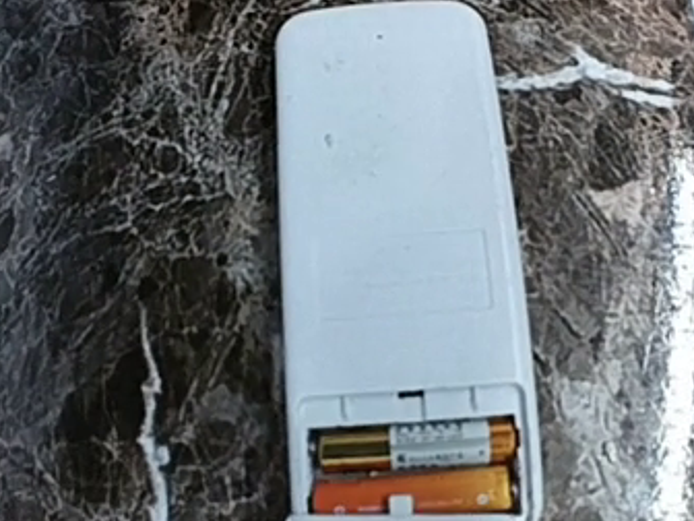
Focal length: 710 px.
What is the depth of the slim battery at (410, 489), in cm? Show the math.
Physical span ≈ 4.2 cm
Opposite edges: (314, 491), (510, 488)
Apparent span = √((510 − 314)² + (491 − 488)²) = 196 px
Depth = focal length × physical span ÷ apparent span = 710 × 4.2 ÷ 196 = 15.2 cm
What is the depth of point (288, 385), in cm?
15.3
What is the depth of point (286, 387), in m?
0.15
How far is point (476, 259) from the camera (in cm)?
15.2
